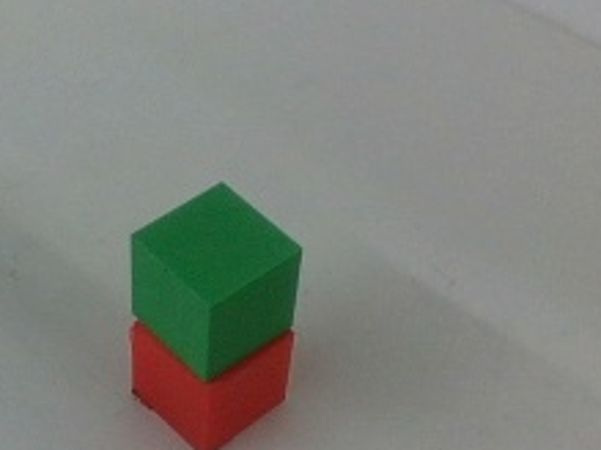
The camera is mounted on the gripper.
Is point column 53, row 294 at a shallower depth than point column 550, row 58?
yes

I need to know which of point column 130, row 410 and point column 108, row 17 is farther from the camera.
point column 108, row 17

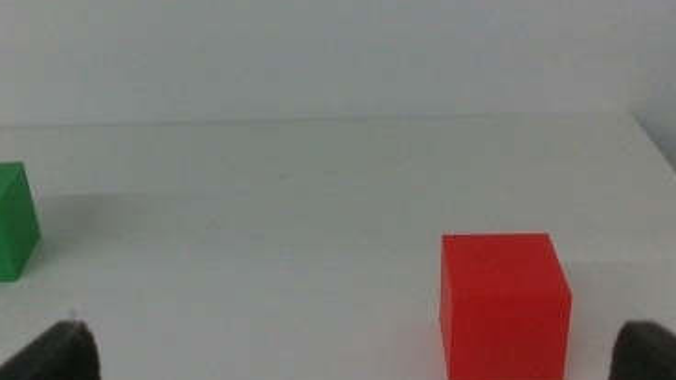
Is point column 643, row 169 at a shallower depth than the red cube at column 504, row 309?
no

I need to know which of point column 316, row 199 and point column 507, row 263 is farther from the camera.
point column 316, row 199

